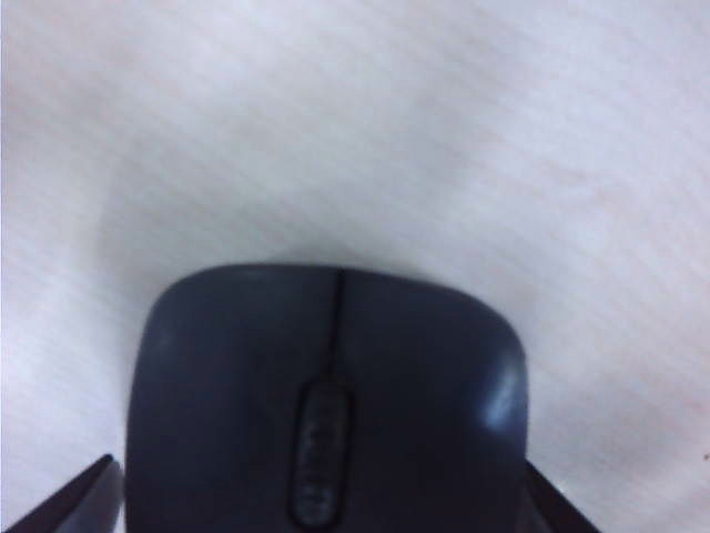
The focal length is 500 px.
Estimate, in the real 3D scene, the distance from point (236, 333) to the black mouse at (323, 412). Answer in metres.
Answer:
Straight-line distance, point (236, 333) to the black mouse at (323, 412): 0.020 metres.
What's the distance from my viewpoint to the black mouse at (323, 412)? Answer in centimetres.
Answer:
The black mouse at (323, 412) sits 8.5 centimetres from the camera.
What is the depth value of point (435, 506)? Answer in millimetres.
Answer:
Point (435, 506) is at a depth of 87 millimetres.
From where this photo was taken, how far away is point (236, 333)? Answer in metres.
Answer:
The estimated depth of point (236, 333) from the camera is 0.086 metres.
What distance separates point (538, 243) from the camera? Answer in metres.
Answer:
The distance from the camera to point (538, 243) is 0.084 metres.
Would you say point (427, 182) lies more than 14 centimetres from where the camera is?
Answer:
no
